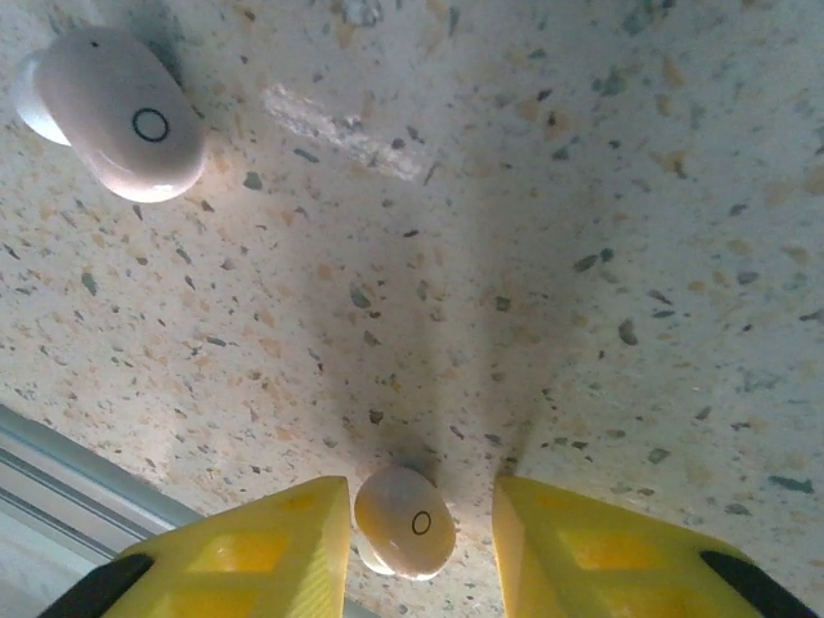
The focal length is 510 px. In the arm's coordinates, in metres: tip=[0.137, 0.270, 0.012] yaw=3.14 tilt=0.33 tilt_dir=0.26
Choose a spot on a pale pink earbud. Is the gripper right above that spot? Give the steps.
Pale pink earbud: pixel (406, 522)
Where the gripper would land: (421, 501)
Offset right in the image ≈ 0.000 m
Offset up in the image ≈ 0.003 m
Image right, in the arm's axes = (cos(yaw), sin(yaw)) = (cos(3.14), sin(3.14)) = (-1.000, 0.002)
Image up, in the arm's axes = (-sin(yaw), cos(yaw)) = (-0.002, -1.000)
Move = offset right × image right + offset up × image up = 0.000 × (-1.000, 0.002) + 0.003 × (-0.002, -1.000) = (0.000, -0.003) m
Goal = tip + move = (0.137, 0.270) + (0.000, -0.003) = (0.137, 0.267) m
Distance to move = √(0.000² + (-0.003)²) = 0.003 m
Lined up (within 0.02 m)? 0.003 < 0.02, so yes
